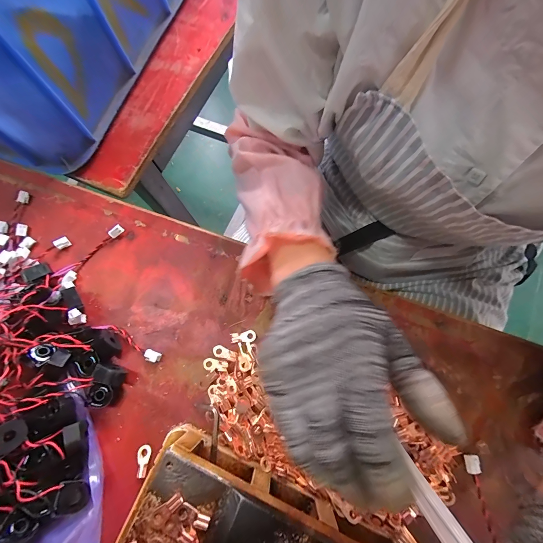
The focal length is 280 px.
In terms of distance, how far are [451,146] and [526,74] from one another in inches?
2.00

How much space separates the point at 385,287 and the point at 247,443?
0.305m

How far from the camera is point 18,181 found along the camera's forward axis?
35.8 centimetres

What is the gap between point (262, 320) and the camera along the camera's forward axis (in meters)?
0.299

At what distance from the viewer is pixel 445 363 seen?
0.911 ft

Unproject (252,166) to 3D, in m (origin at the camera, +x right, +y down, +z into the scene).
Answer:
(-0.019, -0.106, 0.287)

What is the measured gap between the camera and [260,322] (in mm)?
298

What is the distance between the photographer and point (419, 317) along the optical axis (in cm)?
29.1

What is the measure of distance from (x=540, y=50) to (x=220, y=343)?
0.303 meters

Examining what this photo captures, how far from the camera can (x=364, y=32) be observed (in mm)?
162

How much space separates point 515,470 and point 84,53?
0.634m

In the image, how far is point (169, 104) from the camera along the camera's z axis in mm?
392

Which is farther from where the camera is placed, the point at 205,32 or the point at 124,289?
the point at 205,32

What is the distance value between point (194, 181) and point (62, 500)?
1094 mm

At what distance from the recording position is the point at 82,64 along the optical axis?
34.8 centimetres

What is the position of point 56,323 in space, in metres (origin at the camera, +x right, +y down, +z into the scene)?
(-0.228, 0.055, 0.301)

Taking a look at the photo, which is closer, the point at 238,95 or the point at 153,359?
the point at 238,95

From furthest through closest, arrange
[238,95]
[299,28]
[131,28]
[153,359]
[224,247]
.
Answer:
[131,28], [224,247], [153,359], [238,95], [299,28]

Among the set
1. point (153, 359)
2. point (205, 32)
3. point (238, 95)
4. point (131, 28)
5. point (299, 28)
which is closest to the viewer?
point (299, 28)

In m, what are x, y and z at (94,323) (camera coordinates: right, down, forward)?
(-0.189, 0.055, 0.303)

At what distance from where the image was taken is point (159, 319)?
1.004 ft

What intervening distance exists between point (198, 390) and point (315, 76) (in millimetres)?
297

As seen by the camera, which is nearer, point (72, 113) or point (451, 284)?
point (72, 113)
